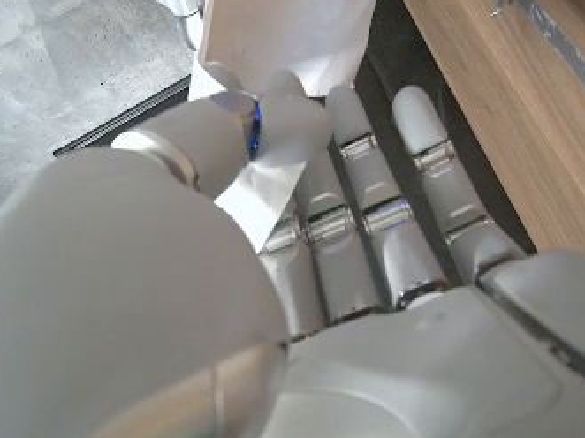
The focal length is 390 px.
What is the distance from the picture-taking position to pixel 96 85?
101.3 cm

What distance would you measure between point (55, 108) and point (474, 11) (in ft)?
3.327

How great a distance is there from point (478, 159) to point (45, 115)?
1050 millimetres

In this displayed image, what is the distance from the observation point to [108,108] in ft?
3.513

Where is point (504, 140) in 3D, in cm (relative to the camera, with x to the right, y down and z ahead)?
(26.4, -9.0, 48.0)

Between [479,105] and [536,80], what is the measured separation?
0.171m

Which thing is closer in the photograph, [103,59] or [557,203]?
[557,203]

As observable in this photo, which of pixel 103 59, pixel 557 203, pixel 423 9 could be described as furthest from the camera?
pixel 103 59

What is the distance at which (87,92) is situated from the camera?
1.023 m

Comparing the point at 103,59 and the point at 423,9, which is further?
the point at 103,59

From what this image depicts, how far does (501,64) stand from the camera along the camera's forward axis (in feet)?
1.392

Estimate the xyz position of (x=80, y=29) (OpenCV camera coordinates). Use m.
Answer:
(-0.476, -0.393, 0.903)

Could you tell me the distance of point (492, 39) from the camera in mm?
425

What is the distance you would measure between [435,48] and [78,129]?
3.103ft

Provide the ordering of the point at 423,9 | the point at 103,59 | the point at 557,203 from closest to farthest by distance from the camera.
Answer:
the point at 557,203 → the point at 423,9 → the point at 103,59

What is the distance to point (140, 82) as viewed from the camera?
102.7 cm

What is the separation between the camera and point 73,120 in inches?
42.51

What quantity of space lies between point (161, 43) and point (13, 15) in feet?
0.971

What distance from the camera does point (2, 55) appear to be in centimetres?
91.3

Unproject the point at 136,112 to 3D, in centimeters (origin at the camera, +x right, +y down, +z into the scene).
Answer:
(-38.4, -24.4, 98.9)

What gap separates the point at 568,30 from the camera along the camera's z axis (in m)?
0.293

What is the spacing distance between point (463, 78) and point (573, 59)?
266 millimetres
